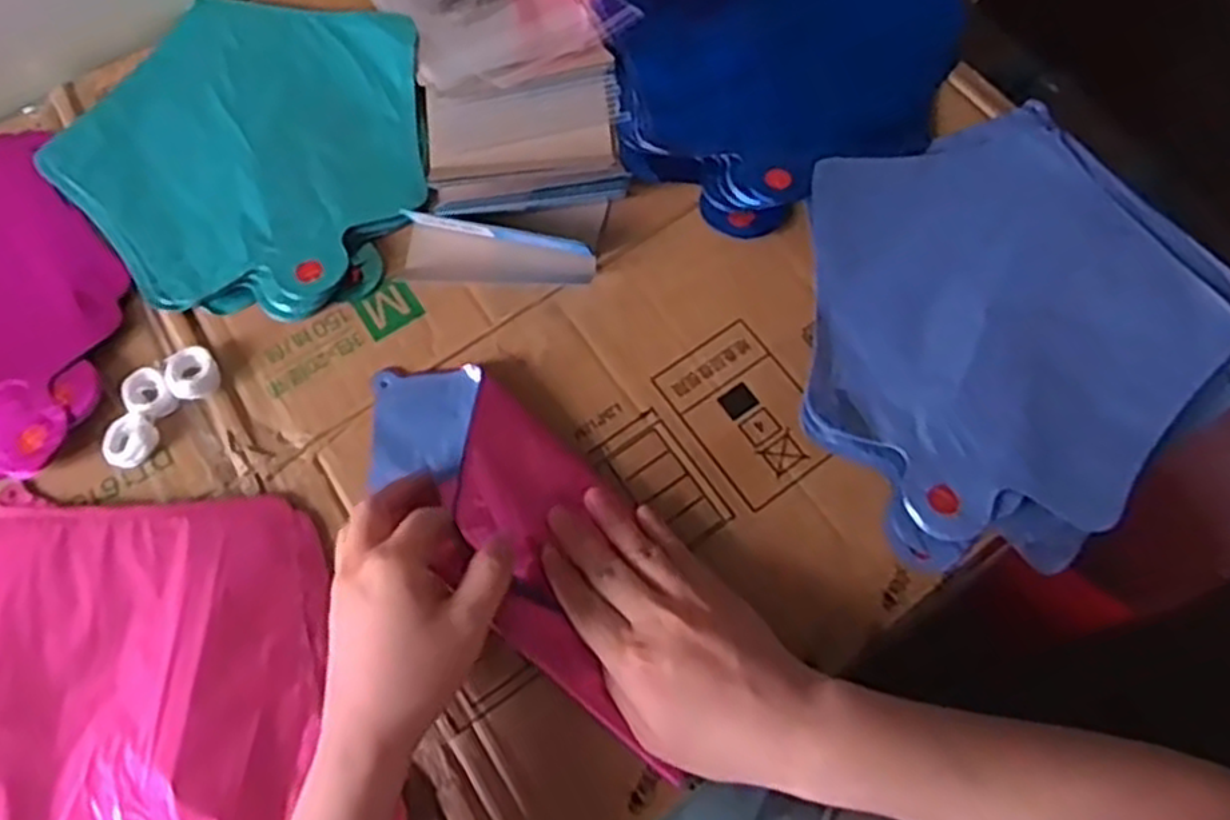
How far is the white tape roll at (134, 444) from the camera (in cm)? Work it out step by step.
Opposite edges: (102, 440), (159, 440)
Actual size ~ 3.0 cm
Size in the image = 159 - 102 = 57 px
Focal length ~ 920 px
Distance from the camera = focal length * actual size / size in the image = 920 * 3.0 / 57 = 48.4 cm
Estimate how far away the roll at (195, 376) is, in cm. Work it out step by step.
Opposite edges: (163, 373), (219, 373)
Actual size ~ 3.1 cm
Size in the image = 219 - 163 = 56 px
Distance from the camera = focal length * actual size / size in the image = 920 * 3.1 / 56 = 50.9 cm
